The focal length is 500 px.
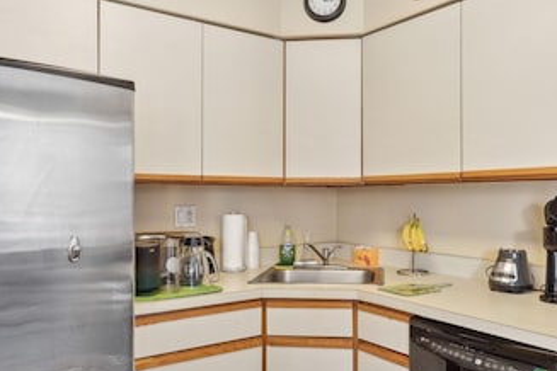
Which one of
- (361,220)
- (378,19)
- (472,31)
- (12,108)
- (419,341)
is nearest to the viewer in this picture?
(12,108)

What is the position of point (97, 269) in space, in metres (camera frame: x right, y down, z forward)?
(-0.54, 0.26, 1.55)

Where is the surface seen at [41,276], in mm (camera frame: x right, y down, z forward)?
(-661, 261, 1441)

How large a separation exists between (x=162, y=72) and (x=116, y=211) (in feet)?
2.82

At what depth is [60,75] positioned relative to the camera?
151 centimetres

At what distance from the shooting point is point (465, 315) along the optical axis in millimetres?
1529

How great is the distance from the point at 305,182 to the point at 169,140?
70cm

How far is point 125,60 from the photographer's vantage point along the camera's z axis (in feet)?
7.09

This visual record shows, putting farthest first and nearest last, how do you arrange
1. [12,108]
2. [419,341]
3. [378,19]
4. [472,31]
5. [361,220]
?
[361,220]
[378,19]
[472,31]
[419,341]
[12,108]

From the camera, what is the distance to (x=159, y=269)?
1.99m

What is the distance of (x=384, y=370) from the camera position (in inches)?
72.9

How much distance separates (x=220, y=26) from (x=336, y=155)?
2.67 feet

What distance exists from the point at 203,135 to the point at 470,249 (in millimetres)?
1350

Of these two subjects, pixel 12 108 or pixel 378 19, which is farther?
pixel 378 19

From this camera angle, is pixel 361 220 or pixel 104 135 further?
pixel 361 220

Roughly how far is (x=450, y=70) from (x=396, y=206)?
0.85 metres

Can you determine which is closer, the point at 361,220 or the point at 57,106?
the point at 57,106

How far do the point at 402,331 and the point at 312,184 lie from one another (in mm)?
986

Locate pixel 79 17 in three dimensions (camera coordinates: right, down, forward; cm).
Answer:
(-77, -64, 207)

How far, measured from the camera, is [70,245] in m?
1.49

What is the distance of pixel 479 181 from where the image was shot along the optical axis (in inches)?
78.7

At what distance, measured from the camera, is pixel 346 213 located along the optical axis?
9.74 feet

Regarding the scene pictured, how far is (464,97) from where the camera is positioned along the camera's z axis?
79.1 inches
